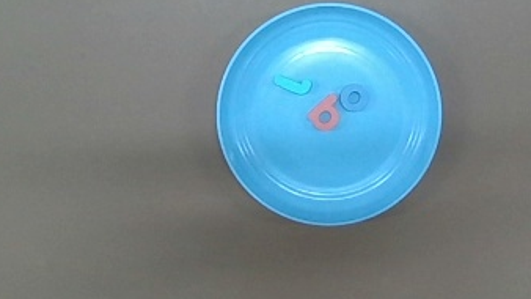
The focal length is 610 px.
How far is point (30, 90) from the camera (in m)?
0.55
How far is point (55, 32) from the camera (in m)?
0.55
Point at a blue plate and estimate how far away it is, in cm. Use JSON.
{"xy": [330, 95], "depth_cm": 54.9}
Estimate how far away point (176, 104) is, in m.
0.56
